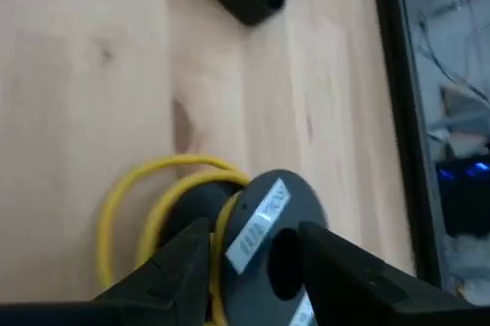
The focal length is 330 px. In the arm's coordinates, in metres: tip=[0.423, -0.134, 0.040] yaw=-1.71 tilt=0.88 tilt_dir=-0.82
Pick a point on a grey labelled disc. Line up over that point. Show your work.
Grey labelled disc: at (265, 245)
Going straight down, the gripper lands at: (256, 233)
Error right in the picture ≈ 0.001 m
Error up in the picture ≈ -0.004 m
Picture right, in the arm's axes = (cos(yaw), sin(yaw)) = (cos(-1.71), sin(-1.71)) = (-0.139, -0.990)
Picture up, in the arm's axes = (-sin(yaw), cos(yaw)) = (0.990, -0.139)
Move = error right × picture right + error up × picture up = 0.001 × (-0.139, -0.990) + (-0.004) × (0.990, -0.139) = (-0.004, 0.000) m
Goal = tip + move = (0.423, -0.134) + (-0.004, 0.000) = (0.419, -0.134) m
Distance to move = √((-0.004)² + 0.000²) = 0.004 m
Lined up before the move (within 0.02 m)? 0.004 < 0.02, so yes
